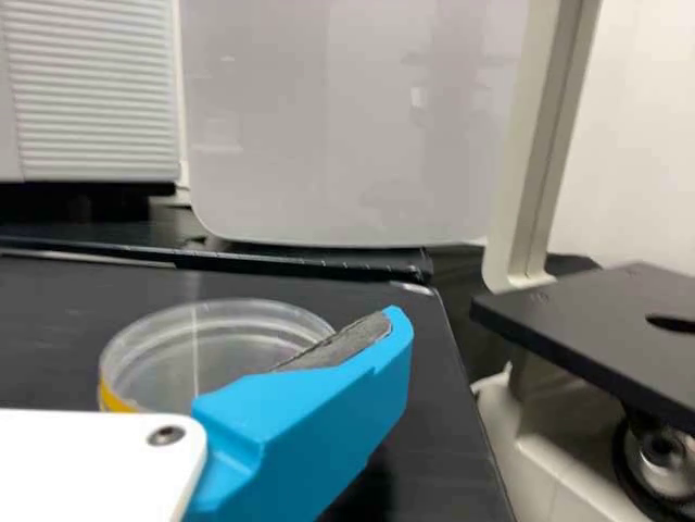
When you look at this photo, can you tell me which of the two, the surface at <9, 49> or the surface at <591, 16>, is positioned farther away from the camera that took it?

The surface at <9, 49> is further.

For the log: distance between the surface at <515, 41> and the surface at <507, 148>? Roughly is fine.

Roughly 17 centimetres.

How far does the surface at <162, 100> lie from the point of view of this shot? Roughly is fine.

It's 60 centimetres away.

